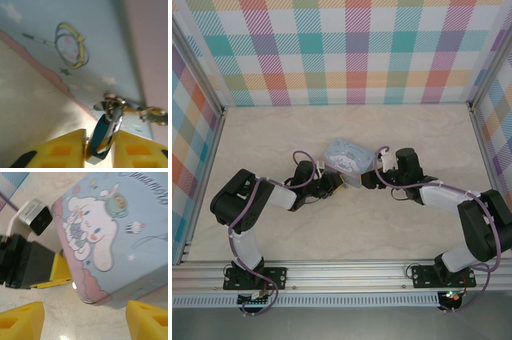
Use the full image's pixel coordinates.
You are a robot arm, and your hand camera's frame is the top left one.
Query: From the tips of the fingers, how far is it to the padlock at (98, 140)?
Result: 0.8 inches
